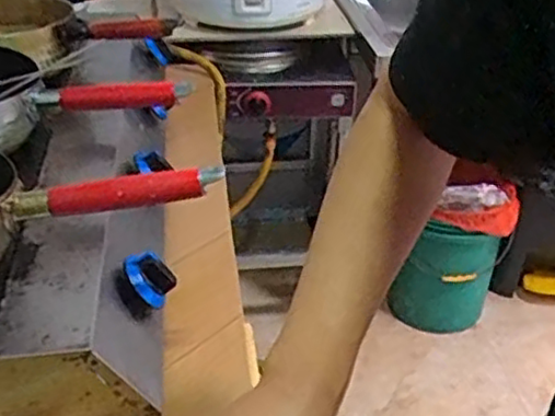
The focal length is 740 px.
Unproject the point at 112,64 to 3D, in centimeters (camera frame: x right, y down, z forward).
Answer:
(-24.0, -21.0, 109.5)

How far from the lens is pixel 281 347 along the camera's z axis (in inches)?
17.80

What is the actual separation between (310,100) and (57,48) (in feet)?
3.01

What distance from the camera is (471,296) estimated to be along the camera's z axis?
1.85 m

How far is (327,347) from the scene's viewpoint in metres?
0.45

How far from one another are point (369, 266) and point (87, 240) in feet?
1.28

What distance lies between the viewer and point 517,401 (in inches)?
66.32

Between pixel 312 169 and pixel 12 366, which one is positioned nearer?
pixel 12 366

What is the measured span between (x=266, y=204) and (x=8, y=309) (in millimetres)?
1537

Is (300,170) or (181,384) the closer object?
(181,384)

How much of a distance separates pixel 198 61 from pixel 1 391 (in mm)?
934

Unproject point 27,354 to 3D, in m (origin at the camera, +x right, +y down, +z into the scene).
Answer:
(-0.198, 0.116, 0.607)

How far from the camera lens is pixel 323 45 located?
172.2cm

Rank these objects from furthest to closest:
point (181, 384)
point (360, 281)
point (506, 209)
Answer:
point (506, 209), point (181, 384), point (360, 281)

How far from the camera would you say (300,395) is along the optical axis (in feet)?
1.42

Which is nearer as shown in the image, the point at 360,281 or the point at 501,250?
the point at 360,281

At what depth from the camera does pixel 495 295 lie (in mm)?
1936

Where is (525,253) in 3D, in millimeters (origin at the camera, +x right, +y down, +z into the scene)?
(678, 124, 1967)

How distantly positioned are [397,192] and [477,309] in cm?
147.1

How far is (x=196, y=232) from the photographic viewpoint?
0.93 metres

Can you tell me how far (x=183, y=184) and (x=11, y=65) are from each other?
39.2 cm

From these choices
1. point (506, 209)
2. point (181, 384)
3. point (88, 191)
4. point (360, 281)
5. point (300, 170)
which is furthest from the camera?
point (300, 170)

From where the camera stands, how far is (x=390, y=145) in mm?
474
